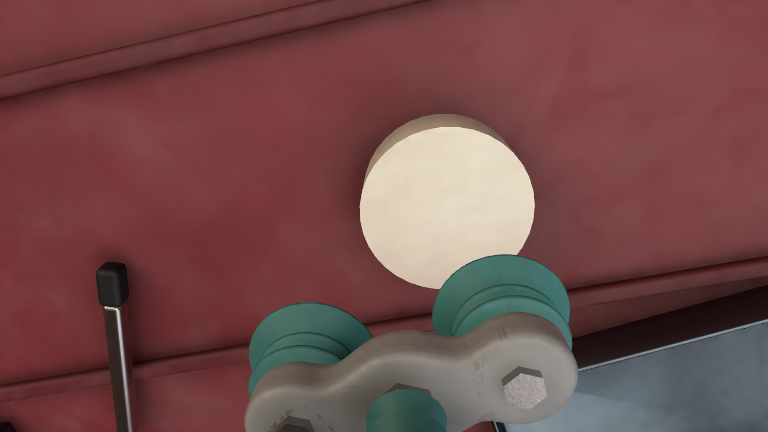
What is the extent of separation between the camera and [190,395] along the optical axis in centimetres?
30.6

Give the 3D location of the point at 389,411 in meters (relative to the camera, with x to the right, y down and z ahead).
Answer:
(0.001, 0.037, 0.100)

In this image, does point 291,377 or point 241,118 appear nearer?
point 291,377

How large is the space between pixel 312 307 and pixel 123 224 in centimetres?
18.2

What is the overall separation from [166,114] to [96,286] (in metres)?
0.106

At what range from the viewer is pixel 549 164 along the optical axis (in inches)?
9.78

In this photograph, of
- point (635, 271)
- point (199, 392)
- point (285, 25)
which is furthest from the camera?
point (199, 392)

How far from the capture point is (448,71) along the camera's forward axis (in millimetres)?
234

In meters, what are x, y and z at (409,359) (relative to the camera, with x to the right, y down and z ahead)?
(0.005, 0.028, 0.103)

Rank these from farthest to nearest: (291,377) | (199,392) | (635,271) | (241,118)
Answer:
1. (199,392)
2. (635,271)
3. (241,118)
4. (291,377)

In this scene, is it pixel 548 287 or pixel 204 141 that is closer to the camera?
pixel 548 287

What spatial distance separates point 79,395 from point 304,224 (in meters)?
0.178

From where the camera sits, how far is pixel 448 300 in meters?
0.124

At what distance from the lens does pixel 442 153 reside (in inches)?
8.60

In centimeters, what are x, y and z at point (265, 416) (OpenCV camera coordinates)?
(-2.5, 4.2, 10.9)

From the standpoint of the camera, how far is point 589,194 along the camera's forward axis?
0.253 meters

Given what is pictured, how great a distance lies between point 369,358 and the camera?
105 mm

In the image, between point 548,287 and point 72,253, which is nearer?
point 548,287

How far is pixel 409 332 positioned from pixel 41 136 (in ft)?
0.751

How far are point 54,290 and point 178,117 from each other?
0.407 ft

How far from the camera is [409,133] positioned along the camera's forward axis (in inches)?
8.69

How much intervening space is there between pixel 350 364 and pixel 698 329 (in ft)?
0.717

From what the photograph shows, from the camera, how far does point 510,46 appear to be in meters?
0.229
